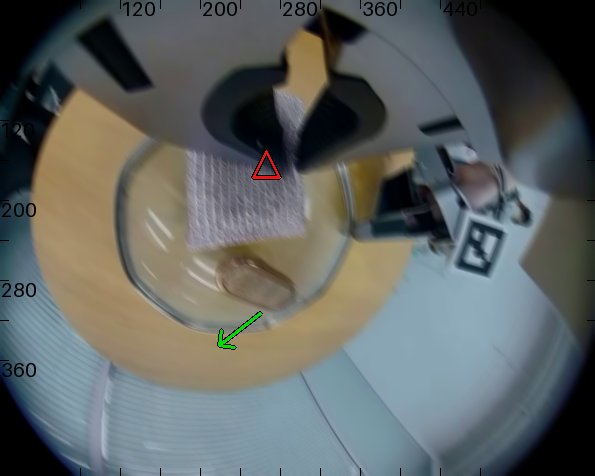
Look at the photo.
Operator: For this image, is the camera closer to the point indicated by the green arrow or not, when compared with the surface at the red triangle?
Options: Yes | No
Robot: No
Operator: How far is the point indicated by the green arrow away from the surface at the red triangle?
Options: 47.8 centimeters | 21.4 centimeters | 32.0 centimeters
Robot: 32.0 centimeters
